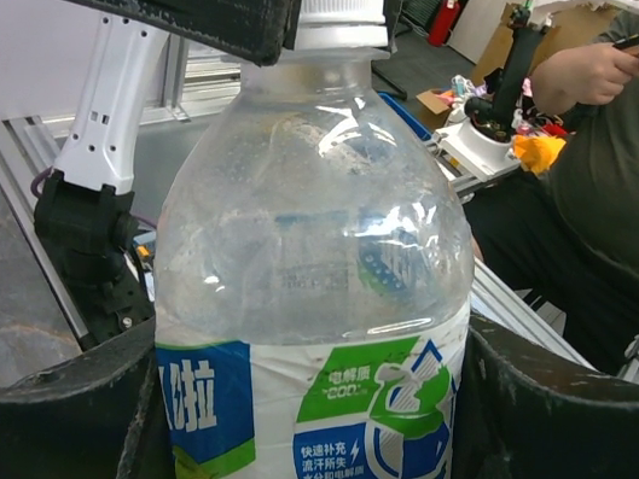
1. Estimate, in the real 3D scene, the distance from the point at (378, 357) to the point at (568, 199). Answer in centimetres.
About 103.4 cm apart.
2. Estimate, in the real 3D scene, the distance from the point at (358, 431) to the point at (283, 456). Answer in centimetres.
About 1.4 cm apart.
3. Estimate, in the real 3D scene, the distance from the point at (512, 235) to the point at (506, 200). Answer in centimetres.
About 7.9 cm apart.
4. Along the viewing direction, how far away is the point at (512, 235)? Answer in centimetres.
Maybe 98.4 cm.
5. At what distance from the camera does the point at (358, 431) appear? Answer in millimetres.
I'd estimate 83 mm.
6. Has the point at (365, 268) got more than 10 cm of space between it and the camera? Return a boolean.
False
